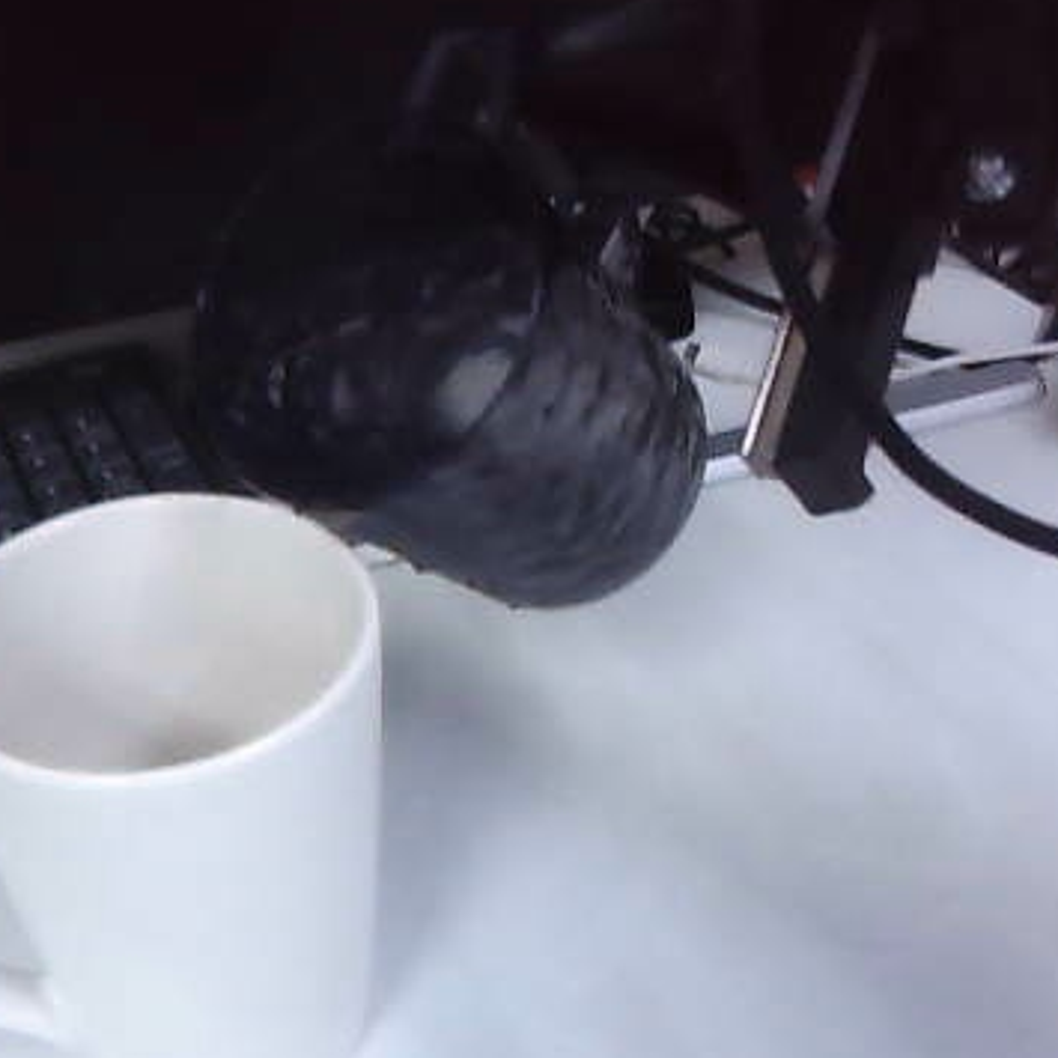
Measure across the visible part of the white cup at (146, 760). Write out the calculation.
True size ≈ 12.4 cm
Edge pixels: (42, 1037), (245, 502)
Size in the image = √((245 − 42)² + (1037 − 502)²) = 572 px
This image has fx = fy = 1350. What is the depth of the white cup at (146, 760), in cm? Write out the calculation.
Depth = focal length × true size ÷ size in the image = 1350 × 12.4 ÷ 572 = 29.3 cm
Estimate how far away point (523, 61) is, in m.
0.26
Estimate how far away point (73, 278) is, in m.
0.42
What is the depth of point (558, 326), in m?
0.24
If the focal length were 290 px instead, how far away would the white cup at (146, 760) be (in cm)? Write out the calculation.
Depth = focal length × true size ÷ size in the image = 290 × 12.4 ÷ 572 = 6.3 cm
